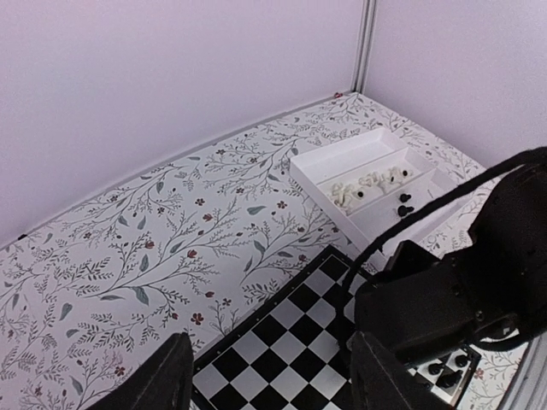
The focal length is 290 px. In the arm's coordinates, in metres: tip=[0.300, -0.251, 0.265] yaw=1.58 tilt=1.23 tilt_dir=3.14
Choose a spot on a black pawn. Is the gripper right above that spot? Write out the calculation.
Black pawn: pixel (460, 360)
Where the gripper would land: (264, 404)
Gap right in the image ≈ 0.250 m
Gap up in the image ≈ 0.024 m
Image right, in the arm's axes = (cos(yaw), sin(yaw)) = (cos(1.58), sin(1.58)) = (-0.009, 1.000)
Image up, in the arm's axes = (-sin(yaw), cos(yaw)) = (-1.000, -0.009)
Move = gap right × image right + gap up × image up = 0.250 × (-0.009, 1.000) + 0.024 × (-1.000, -0.009) = (-0.026, 0.250) m
New position = tip + move = (0.300, -0.251) + (-0.026, 0.250) = (0.274, -0.001) m
Distance to move = √((-0.026)² + 0.250²) = 0.251 m
Lined up (within 0.02 m)? 0.251 ≥ 0.02, so no
